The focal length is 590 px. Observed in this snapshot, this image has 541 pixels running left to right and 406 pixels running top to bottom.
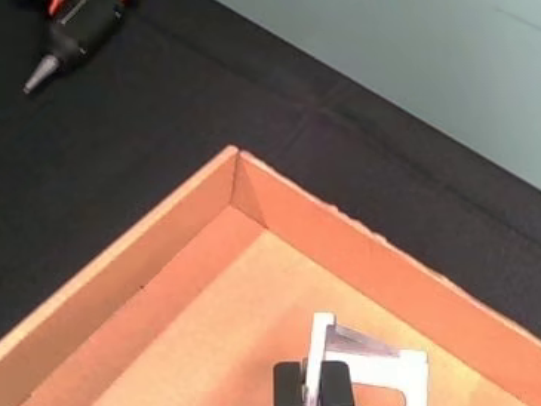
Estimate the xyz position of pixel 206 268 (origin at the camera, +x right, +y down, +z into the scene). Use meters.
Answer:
(-0.030, 0.031, 0.277)

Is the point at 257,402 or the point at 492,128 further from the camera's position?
the point at 492,128

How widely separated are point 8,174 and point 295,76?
0.600 feet

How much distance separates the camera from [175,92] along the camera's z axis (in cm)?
35.0

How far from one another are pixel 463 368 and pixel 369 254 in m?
0.068

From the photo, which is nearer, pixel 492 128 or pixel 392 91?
pixel 492 128

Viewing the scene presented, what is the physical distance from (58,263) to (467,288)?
200 millimetres

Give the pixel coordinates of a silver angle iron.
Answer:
[372, 381]

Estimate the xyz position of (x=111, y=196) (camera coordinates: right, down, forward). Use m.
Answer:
(-0.081, -0.004, 0.297)

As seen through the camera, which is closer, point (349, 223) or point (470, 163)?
point (349, 223)

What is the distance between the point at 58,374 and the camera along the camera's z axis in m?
0.236

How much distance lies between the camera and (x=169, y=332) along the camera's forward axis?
0.836 feet

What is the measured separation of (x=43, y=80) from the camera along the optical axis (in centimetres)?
32.9

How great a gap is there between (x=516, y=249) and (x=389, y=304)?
91 millimetres

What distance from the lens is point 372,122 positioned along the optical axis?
0.360 m

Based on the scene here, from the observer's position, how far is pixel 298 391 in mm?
151

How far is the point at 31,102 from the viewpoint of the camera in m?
0.326

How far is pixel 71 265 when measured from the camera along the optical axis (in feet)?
0.883
